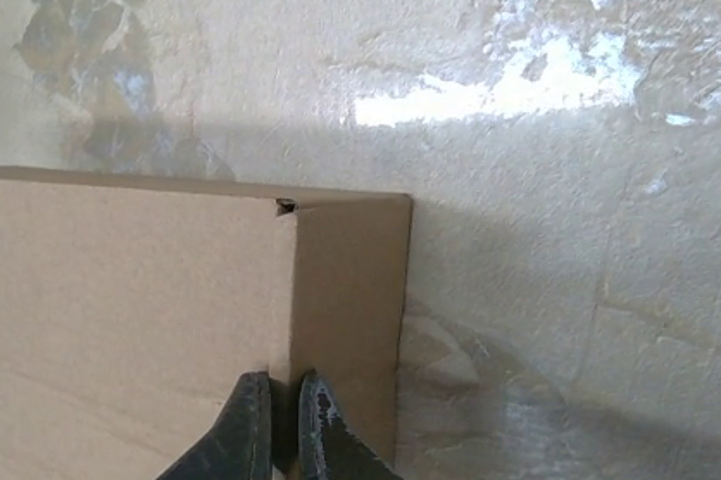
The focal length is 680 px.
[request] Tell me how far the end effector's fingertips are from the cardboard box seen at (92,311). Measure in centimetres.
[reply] Roughly 6.2 centimeters.
